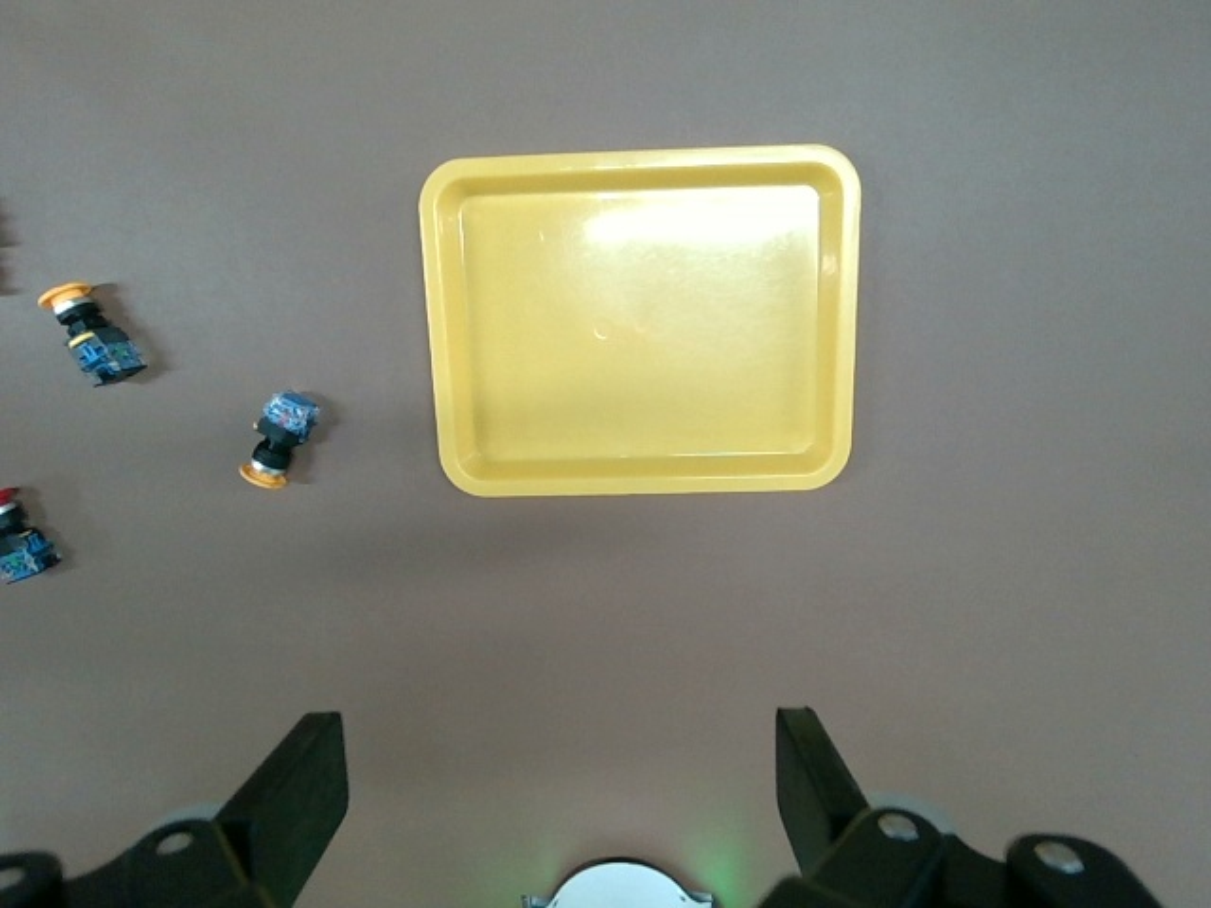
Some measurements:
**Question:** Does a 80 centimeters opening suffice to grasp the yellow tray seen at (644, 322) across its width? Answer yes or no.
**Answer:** Yes.

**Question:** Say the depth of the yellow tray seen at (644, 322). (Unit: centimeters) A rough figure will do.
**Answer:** 59 centimeters.

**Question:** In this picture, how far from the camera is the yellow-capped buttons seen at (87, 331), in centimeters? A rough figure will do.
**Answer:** 58 centimeters.

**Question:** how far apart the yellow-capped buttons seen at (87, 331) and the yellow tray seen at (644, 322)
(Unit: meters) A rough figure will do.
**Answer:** 0.45 meters.

